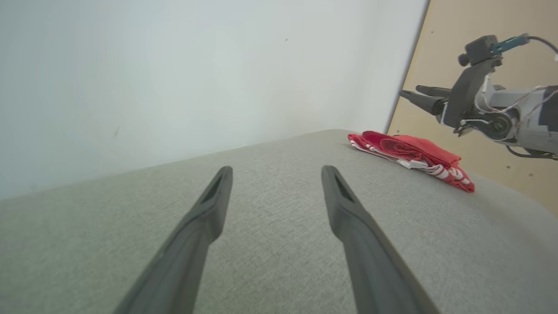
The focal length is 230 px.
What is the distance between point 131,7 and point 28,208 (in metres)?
0.299

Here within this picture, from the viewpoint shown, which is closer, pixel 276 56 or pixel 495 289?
pixel 495 289

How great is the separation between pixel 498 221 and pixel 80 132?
1.851 feet

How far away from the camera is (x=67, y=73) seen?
0.290m

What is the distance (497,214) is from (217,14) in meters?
0.523

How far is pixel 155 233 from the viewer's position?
0.540 ft

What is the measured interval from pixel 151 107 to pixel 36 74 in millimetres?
148

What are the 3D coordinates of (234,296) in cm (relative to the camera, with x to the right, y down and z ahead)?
(-2.5, 7.9, 12.8)

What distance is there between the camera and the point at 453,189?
31.8 centimetres

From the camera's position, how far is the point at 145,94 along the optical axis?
368 millimetres

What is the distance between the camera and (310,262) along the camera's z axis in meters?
0.159

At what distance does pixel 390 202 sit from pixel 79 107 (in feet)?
1.428

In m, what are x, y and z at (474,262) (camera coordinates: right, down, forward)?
(0.162, 0.087, 0.186)

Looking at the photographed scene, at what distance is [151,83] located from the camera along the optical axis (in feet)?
1.213

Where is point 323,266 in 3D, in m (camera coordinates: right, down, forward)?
(0.030, 0.075, 0.156)

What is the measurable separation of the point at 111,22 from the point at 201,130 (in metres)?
0.223

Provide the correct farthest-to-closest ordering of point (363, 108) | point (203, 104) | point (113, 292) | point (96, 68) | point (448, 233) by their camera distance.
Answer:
point (363, 108) > point (203, 104) > point (96, 68) > point (448, 233) > point (113, 292)

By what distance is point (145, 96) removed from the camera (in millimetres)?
369

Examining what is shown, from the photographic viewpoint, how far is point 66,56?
0.931ft

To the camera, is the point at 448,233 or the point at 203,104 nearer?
the point at 448,233

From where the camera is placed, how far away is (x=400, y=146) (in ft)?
1.245

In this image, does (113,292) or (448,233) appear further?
(448,233)

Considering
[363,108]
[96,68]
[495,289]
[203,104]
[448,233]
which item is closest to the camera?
[495,289]
